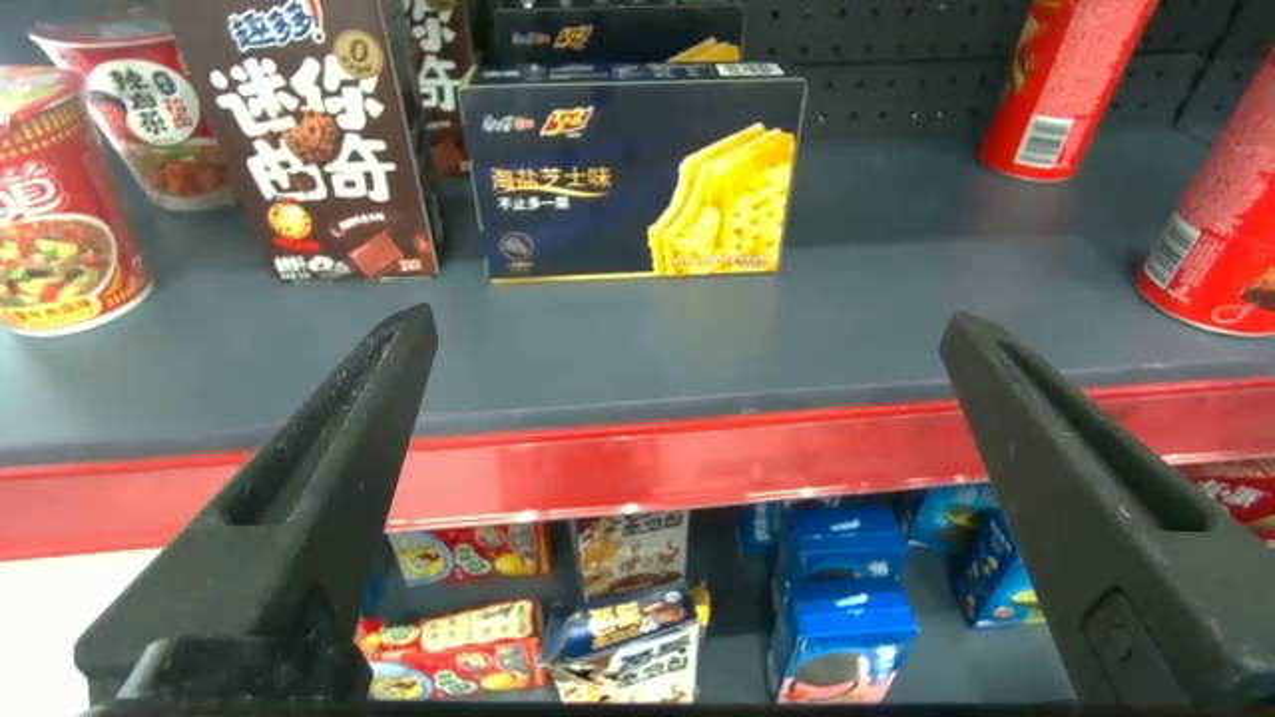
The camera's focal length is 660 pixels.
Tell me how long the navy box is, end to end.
149 mm.

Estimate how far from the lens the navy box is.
300 mm.

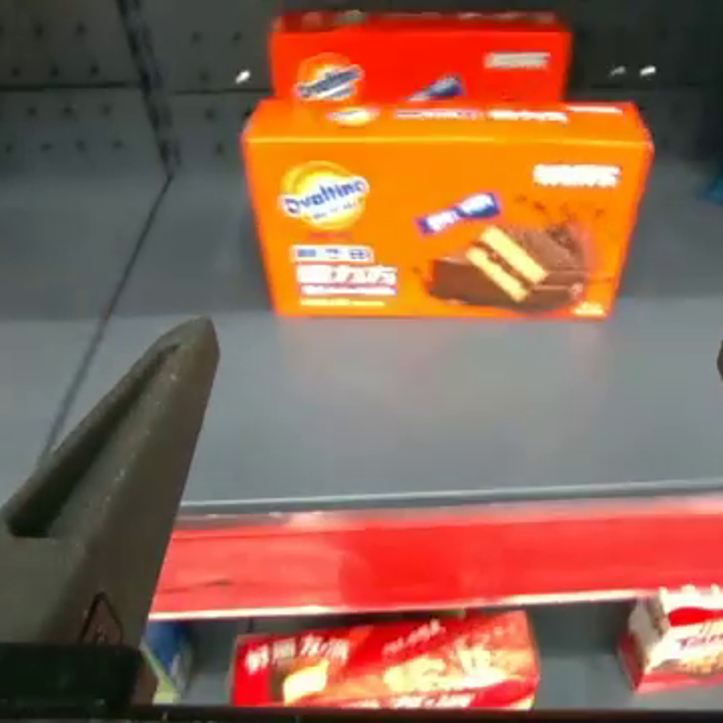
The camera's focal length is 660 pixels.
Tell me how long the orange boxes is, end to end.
172 mm.

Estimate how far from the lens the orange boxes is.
299 mm.

